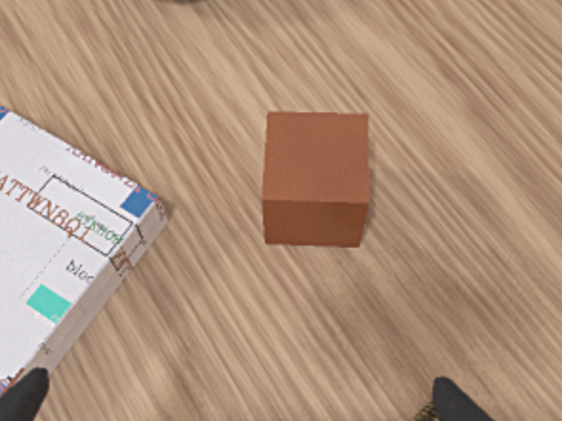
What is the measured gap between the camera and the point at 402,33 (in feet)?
1.141

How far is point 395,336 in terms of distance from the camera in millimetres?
277

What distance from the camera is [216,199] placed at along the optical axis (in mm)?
306

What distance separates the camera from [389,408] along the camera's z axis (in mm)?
264

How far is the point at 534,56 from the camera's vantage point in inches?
13.40

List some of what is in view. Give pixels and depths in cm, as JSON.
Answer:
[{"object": "cube", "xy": [315, 178], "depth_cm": 26.5}]

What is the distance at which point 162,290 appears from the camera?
0.286 meters

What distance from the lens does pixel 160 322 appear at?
28.0cm
